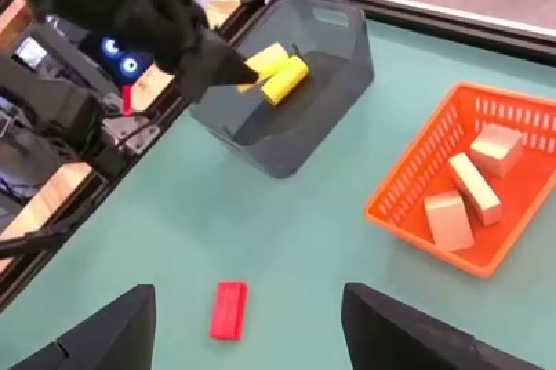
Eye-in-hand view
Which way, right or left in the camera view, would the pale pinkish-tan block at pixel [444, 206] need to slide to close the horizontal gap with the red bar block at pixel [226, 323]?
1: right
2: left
2
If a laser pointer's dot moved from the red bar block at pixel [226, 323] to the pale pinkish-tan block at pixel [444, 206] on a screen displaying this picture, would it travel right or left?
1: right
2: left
1
